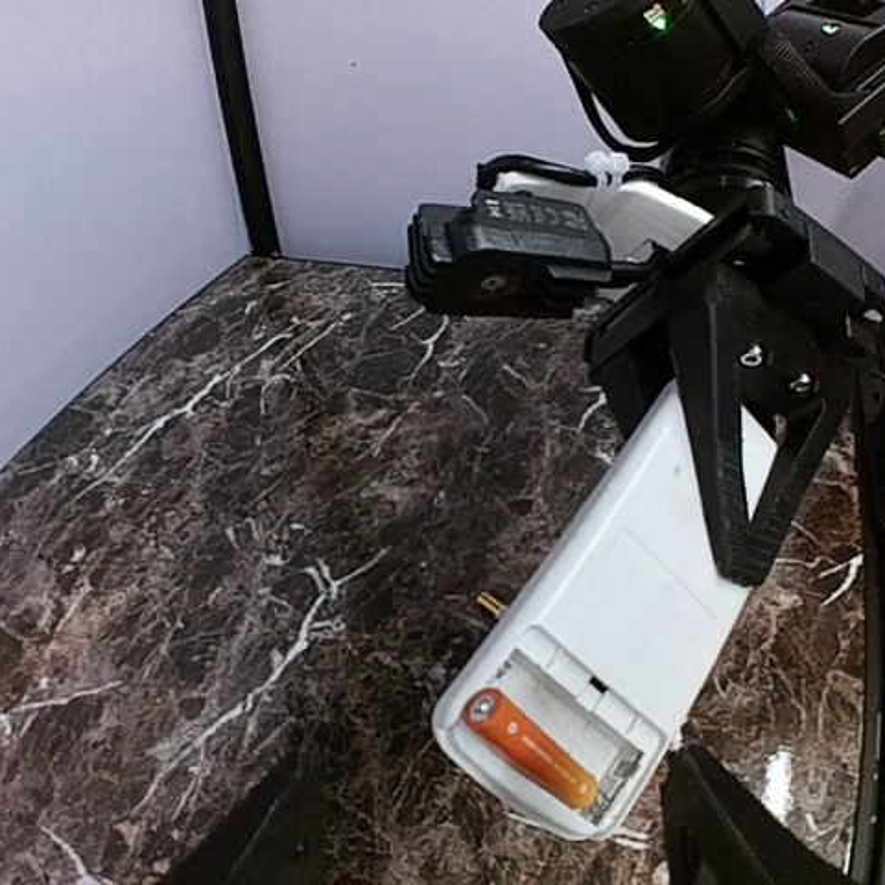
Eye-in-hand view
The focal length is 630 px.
gripper tip distance to the orange battery @ (493, 718)	3 cm
